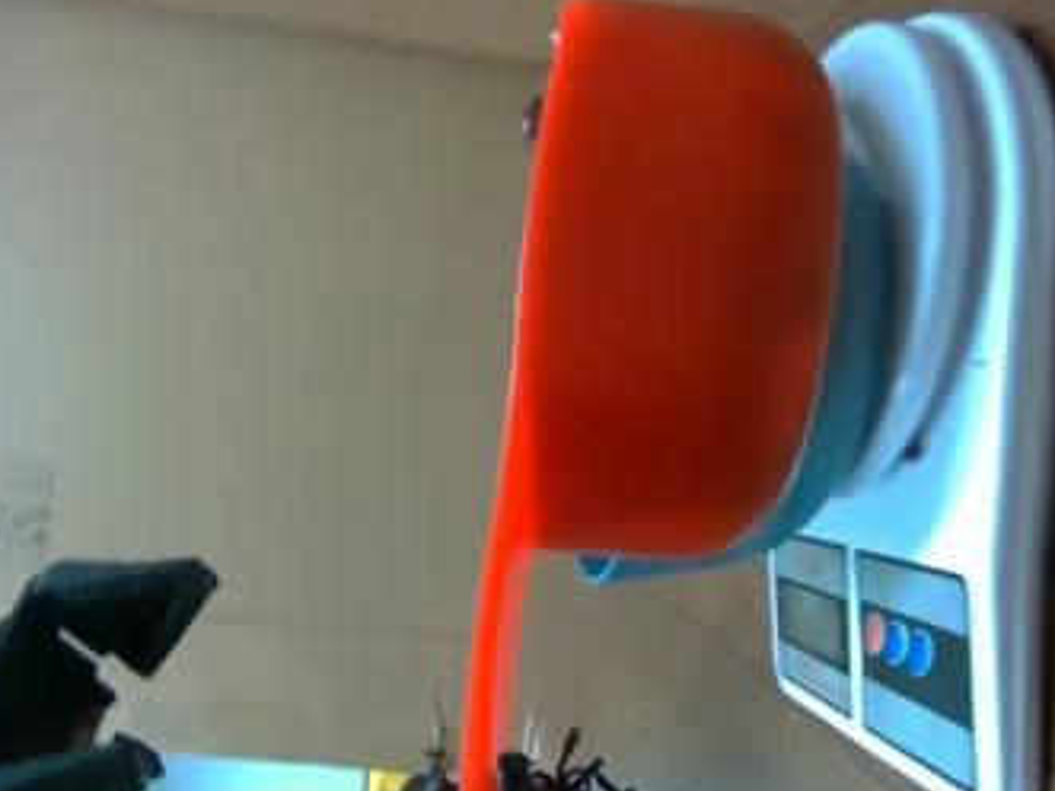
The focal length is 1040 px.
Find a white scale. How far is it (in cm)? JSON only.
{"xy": [909, 575], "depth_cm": 28.6}
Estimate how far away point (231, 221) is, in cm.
104.8
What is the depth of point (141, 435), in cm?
106.5
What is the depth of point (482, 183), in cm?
107.9
